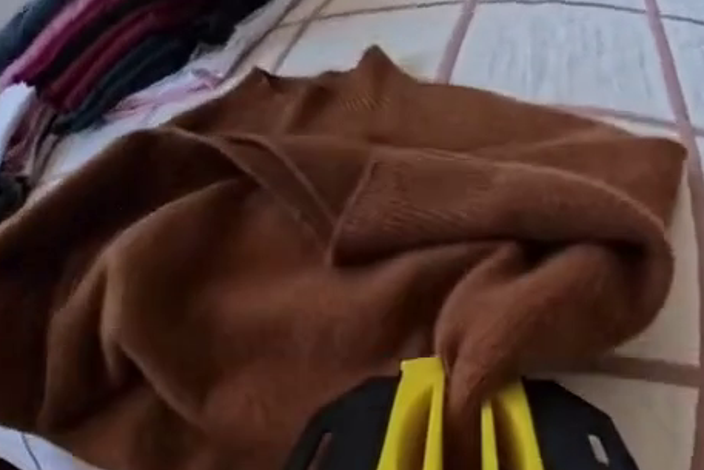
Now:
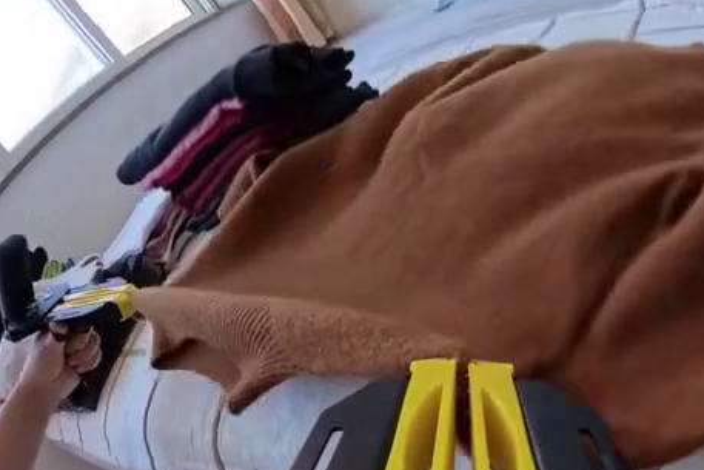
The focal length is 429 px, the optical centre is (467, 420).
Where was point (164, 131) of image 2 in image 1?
[32, 9]
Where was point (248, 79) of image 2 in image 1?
out of view
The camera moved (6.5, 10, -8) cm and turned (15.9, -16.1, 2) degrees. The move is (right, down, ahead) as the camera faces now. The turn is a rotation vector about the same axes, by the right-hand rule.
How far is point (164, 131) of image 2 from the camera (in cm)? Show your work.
In image 1: (32, 9)
Lens distortion: too large to triangulate
Depth by eye ≈ 47.4 cm
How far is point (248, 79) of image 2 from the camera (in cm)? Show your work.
In image 1: out of view, so can't triangulate
Depth by eye ≈ 41.3 cm
